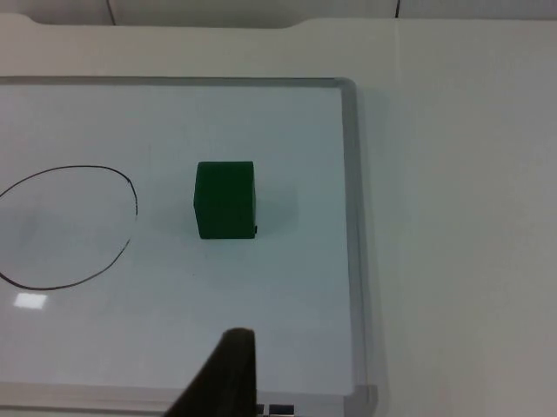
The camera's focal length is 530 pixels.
Prompt: Measured horizontally, which side edge of the photo is a shorter distance from the circle: left or right?
Response: Left

Prompt: If you removed whichever of the green cube at (224, 199) or the circle is further right in the image, which would remain?
Response: The circle

